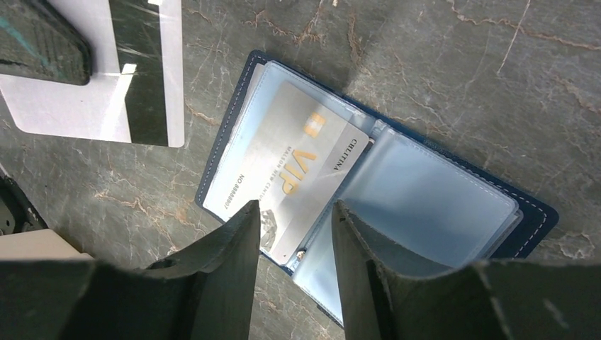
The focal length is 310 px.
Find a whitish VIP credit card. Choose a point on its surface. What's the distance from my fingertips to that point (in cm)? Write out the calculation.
Where the fingertips would meet: pixel (295, 205), depth ≈ 15.0 cm
Whitish VIP credit card: pixel (305, 149), depth ≈ 15.5 cm
Forward = object depth − fingertip depth = 15.5 − 15.0 = 0.5 cm
Right of the fingertips ≈ 0.5 cm
Down from the fingertips ≈ -2.8 cm
Distance = √(forward² + right² + down²) = √(0.5² + 0.5² + (-2.8)²) = 2.9 cm
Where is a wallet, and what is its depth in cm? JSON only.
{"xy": [460, 217], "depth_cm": 13.3}
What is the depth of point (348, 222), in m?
0.11
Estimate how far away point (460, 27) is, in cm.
13.0
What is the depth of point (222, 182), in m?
0.18
